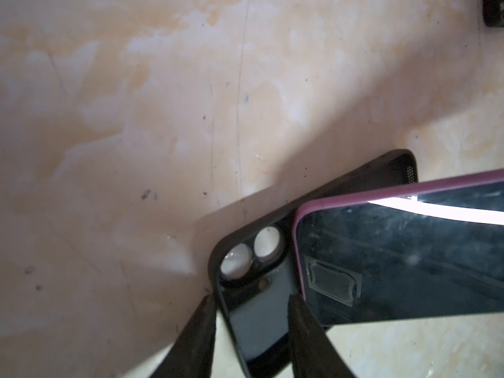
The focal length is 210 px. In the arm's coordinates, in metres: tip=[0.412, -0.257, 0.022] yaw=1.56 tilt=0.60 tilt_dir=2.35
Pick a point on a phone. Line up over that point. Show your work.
Phone: at (442, 247)
Spot straight below the gripper: (243, 299)
Error right in the picture ≈ 0.062 m
Error up in the picture ≈ 0.030 m
Picture right, in the arm's axes = (cos(yaw), sin(yaw)) = (cos(1.56), sin(1.56)) = (0.011, 1.000)
Picture up, in the arm's axes = (-sin(yaw), cos(yaw)) = (-1.000, 0.011)
Move = error right · picture right + error up · picture up = 0.062 · (0.011, 1.000) + 0.030 · (-1.000, 0.011) = (-0.029, 0.062) m
Goal = tip + move = (0.412, -0.257) + (-0.029, 0.062) = (0.383, -0.195) m
Distance to move = √((-0.029)² + 0.062²) = 0.068 m
Lined up to begin with (within 0.02 m)? 0.068 ≥ 0.02, so no
